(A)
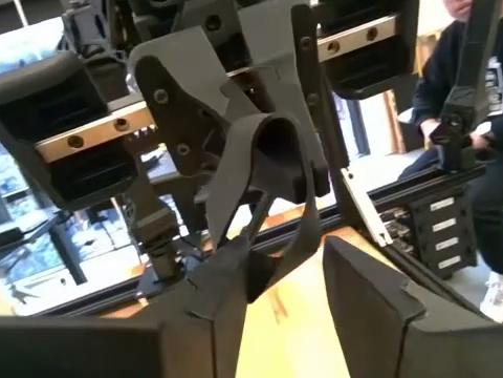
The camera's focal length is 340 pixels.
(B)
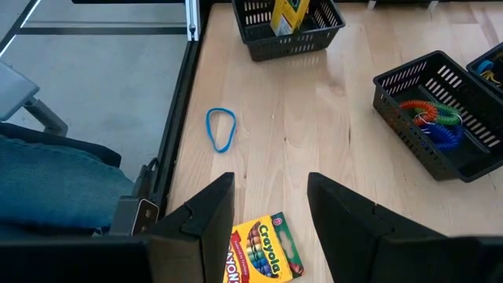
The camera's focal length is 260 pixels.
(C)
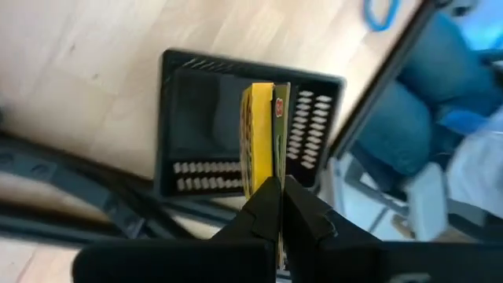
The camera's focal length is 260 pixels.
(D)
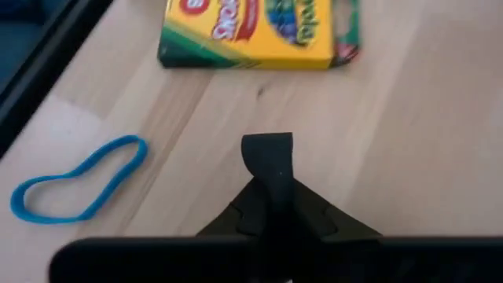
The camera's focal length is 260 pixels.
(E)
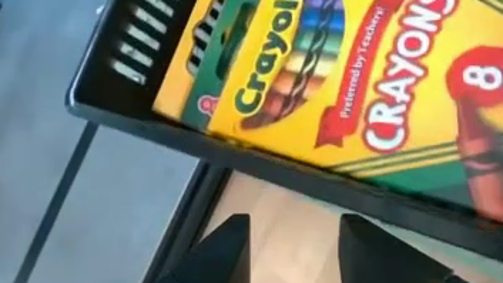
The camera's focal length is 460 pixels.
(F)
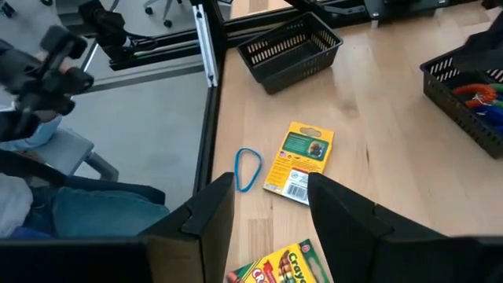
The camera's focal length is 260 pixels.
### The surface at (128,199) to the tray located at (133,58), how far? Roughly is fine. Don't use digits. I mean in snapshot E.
fifty-six inches

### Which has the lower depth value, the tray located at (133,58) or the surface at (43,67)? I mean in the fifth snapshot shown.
the tray located at (133,58)

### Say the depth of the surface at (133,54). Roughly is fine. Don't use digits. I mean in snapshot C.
eight inches

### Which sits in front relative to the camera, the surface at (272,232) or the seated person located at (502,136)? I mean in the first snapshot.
the surface at (272,232)

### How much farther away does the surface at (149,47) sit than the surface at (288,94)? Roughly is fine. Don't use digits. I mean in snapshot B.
forty-eight inches

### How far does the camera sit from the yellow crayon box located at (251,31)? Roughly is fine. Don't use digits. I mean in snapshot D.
six inches

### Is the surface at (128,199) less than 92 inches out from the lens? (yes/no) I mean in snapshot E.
yes

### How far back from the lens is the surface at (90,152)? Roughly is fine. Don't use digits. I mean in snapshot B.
twenty-five inches

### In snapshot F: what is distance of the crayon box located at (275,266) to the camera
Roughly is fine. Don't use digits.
twelve inches

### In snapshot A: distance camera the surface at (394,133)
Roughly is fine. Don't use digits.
one hundred twenty-two inches

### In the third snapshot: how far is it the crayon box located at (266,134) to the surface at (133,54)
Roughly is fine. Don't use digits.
six inches

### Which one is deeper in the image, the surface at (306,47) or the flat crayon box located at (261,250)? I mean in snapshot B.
the surface at (306,47)

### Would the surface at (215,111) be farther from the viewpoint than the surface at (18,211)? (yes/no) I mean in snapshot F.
no

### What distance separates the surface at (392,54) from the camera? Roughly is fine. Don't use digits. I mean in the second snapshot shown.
sixteen inches

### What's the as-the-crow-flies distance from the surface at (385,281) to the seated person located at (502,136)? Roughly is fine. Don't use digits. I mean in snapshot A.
fifty-one inches

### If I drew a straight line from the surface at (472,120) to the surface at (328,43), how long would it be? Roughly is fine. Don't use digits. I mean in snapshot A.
twenty-four inches

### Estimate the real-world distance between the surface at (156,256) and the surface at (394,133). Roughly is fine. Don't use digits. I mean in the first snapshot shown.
one hundred seventeen inches

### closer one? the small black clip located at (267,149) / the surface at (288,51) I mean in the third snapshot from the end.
the small black clip located at (267,149)

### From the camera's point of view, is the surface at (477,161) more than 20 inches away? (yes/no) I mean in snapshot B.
no

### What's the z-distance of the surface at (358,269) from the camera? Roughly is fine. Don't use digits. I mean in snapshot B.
three inches

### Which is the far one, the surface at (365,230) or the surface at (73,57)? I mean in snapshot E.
the surface at (73,57)

